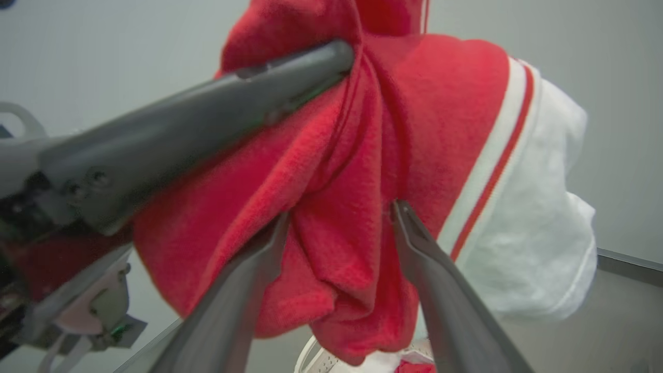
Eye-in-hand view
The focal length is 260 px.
Is the spot at 575,90 more than 200 millimetres from where the picture was taken?
Yep
For this image, determine the depth of the spot at 501,174.
~104 millimetres
Which sits in front relative to the camera, the spot at 493,98 or the spot at 606,218?
The spot at 493,98
What's the extra depth of the spot at 169,80 beyond the spot at 410,252?
~434 millimetres
Please report the distance between the lens and the spot at 495,18.
~464 millimetres
